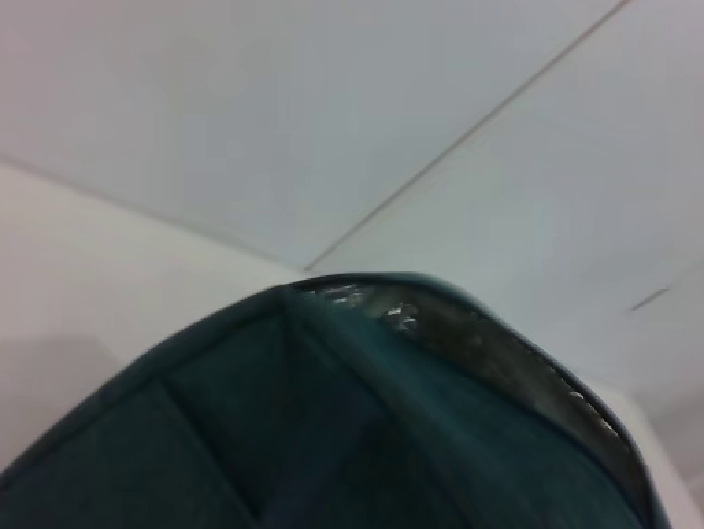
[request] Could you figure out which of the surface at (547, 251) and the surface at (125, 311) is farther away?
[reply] The surface at (547, 251).
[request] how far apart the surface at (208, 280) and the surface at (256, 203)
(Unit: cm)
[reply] 5.8 cm.
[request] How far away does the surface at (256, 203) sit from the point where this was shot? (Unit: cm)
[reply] 53.0 cm.
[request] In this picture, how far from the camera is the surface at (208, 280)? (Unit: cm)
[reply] 53.3 cm.
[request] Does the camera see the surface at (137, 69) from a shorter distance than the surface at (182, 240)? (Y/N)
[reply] Y.
